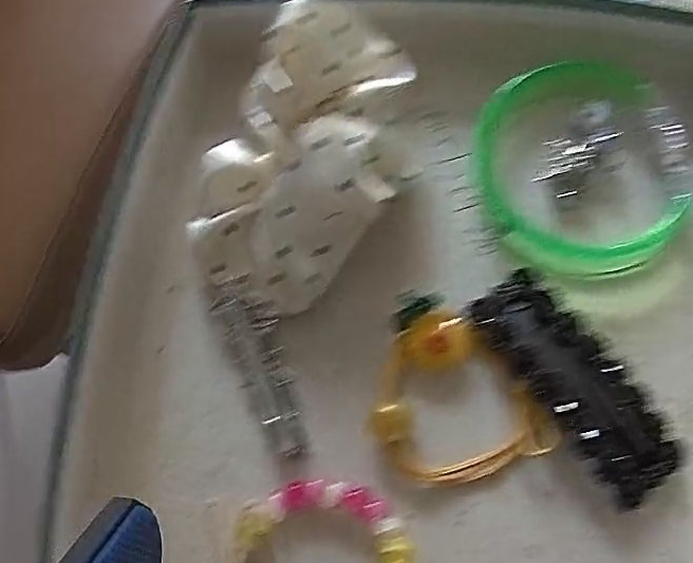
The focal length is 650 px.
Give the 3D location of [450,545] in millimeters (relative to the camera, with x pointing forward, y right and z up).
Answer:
(185, 30, -80)

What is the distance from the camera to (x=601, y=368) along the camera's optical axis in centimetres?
18.4

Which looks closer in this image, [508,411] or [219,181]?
[508,411]

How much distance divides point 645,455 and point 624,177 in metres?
0.10

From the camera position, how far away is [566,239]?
0.21m

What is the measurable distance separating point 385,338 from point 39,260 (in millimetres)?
321

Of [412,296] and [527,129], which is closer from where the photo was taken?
[412,296]

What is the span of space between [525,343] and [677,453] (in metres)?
0.06

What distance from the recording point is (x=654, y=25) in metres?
0.20

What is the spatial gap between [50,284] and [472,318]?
1.126 ft

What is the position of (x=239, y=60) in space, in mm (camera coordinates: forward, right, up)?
(257, -46, 91)

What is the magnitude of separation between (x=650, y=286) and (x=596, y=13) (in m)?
0.10

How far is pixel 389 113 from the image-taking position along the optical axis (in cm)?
21.1

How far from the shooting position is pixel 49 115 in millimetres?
464

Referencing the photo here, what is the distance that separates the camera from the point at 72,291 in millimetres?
446

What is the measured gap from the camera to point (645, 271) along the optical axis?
199mm

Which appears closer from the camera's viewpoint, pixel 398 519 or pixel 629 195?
pixel 398 519

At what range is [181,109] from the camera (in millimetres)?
245

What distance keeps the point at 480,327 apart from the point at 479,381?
0.056 feet

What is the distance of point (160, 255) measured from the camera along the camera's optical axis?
23.9cm

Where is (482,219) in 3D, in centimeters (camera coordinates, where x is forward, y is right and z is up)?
(21.6, 4.5, 2.1)
